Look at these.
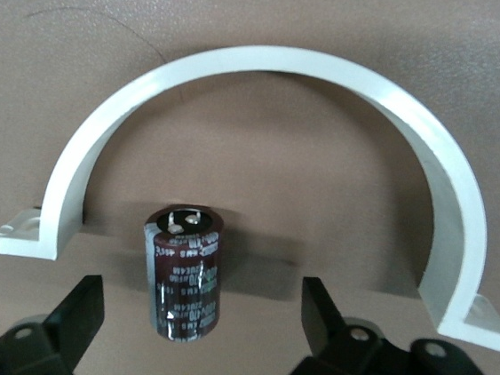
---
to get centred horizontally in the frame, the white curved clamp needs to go left.
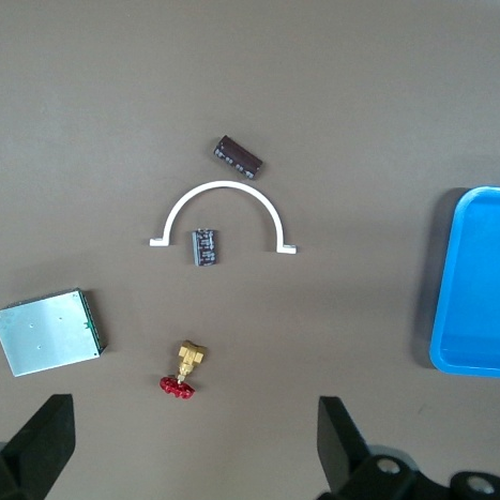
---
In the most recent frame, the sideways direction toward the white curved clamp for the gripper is left.
